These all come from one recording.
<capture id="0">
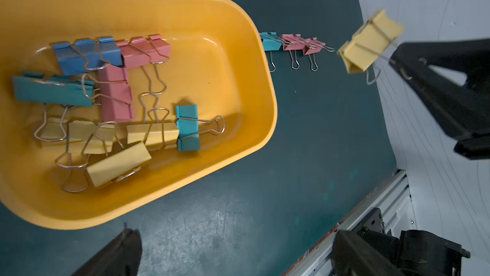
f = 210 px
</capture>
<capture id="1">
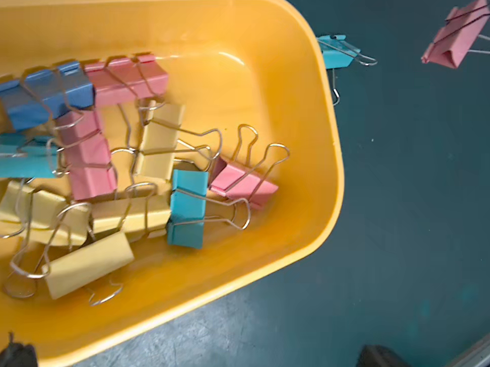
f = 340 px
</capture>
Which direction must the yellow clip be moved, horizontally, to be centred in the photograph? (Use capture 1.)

right

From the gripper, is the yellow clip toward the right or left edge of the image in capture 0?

right

